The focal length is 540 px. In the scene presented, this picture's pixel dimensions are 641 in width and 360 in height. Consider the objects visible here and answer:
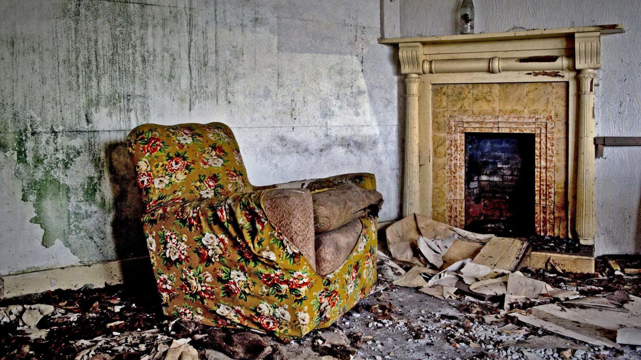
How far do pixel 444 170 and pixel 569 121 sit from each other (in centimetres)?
89

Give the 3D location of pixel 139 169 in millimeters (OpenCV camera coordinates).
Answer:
(-834, -48, 2508)

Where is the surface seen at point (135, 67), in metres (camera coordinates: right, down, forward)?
(-1.08, -0.65, 3.17)

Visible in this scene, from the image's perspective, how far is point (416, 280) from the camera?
10.2ft

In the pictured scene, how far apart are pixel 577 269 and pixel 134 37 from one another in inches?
117

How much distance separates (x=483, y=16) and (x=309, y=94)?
1305 millimetres

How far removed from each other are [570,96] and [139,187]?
2.71 m

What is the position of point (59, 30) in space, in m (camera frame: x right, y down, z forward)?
(-1.42, -0.81, 2.97)

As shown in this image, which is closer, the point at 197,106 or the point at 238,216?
the point at 238,216

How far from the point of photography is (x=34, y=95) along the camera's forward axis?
9.64 ft

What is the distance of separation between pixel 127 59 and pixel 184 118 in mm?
469

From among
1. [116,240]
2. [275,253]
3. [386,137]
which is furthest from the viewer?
[386,137]

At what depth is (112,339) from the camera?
2.40 metres

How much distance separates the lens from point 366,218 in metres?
2.75

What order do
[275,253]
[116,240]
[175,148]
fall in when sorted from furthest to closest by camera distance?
1. [116,240]
2. [175,148]
3. [275,253]

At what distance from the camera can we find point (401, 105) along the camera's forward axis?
4.05 meters

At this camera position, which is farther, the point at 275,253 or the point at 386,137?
the point at 386,137

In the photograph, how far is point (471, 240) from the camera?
3.60 metres

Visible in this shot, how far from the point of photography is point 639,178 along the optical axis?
3.41 m

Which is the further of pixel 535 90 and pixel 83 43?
pixel 535 90

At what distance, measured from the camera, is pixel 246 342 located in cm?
231

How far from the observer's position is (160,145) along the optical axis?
8.43 feet

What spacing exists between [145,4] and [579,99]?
2735 millimetres
